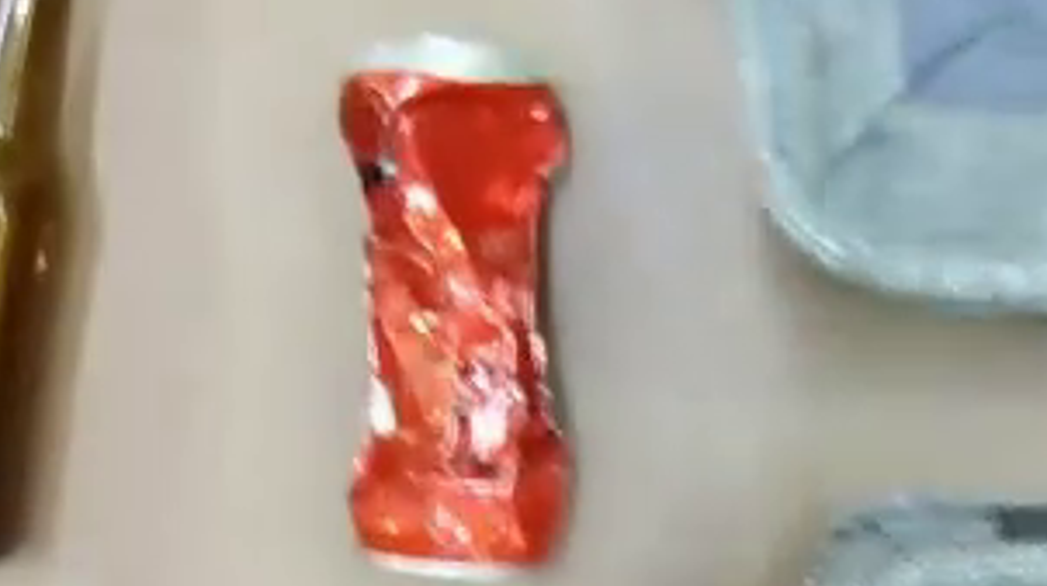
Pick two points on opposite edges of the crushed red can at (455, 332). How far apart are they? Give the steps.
Actual size ≈ 12.4 cm
Endpoints: (453, 39), (458, 573)
Apparent size = √((458 - 453)² + (573 - 39)²) = 534 px
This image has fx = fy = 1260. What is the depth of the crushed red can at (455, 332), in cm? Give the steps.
Depth = focal length · actual size / apparent size = 1260 · 12.4 / 534 = 29.3 cm
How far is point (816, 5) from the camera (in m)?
0.270
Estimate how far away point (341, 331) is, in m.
0.341
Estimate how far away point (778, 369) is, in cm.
30.3
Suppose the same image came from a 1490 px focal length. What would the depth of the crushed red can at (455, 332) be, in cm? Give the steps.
Depth = focal length · actual size / apparent size = 1490 · 12.4 / 534 = 34.6 cm
